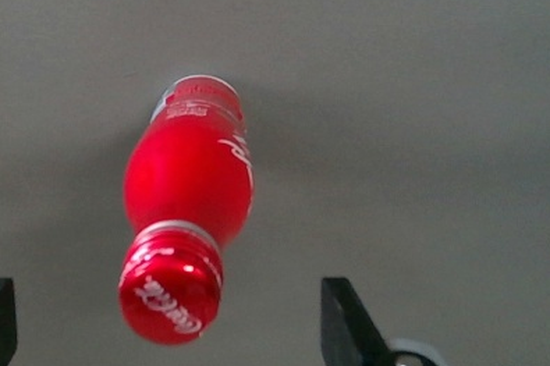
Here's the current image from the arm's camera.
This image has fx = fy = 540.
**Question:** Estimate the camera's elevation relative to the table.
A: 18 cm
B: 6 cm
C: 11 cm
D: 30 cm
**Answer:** D

